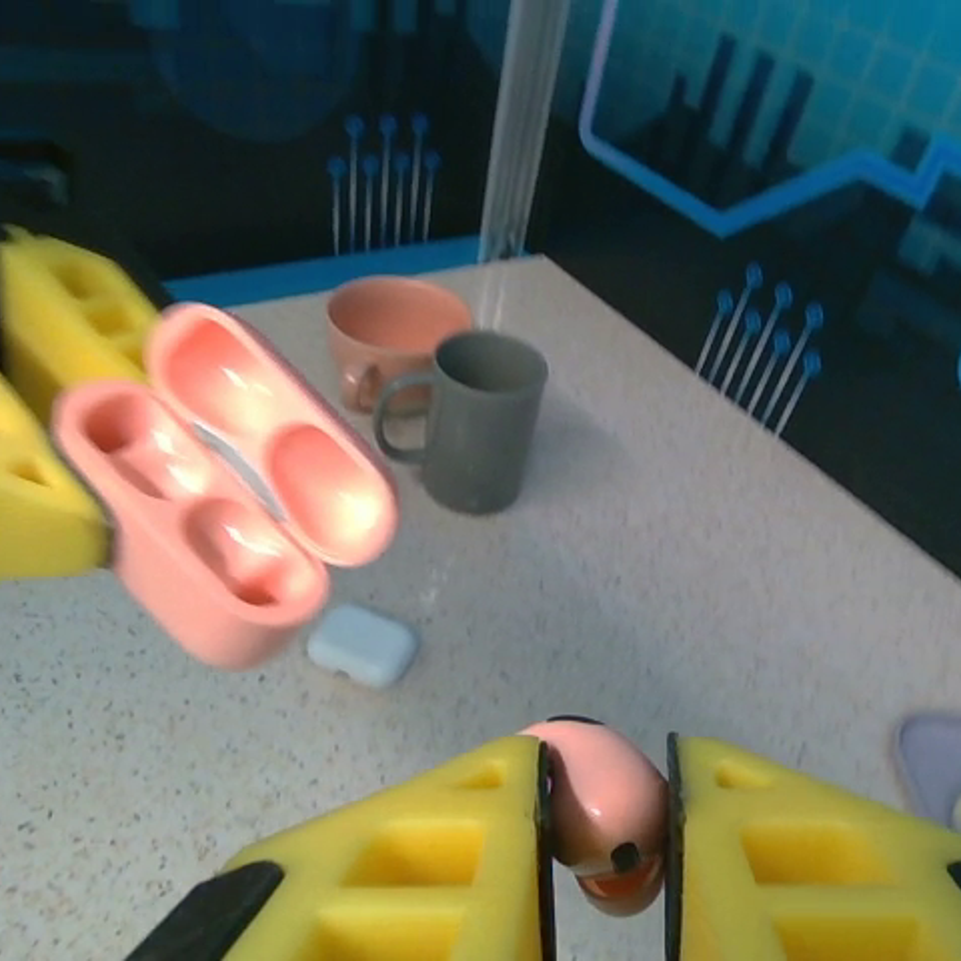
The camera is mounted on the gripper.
The distance between the lens and the pink case seen at (231, 575) is 5.8 inches.
Measured across, the pink case seen at (231, 575) comes to 2.3 inches.
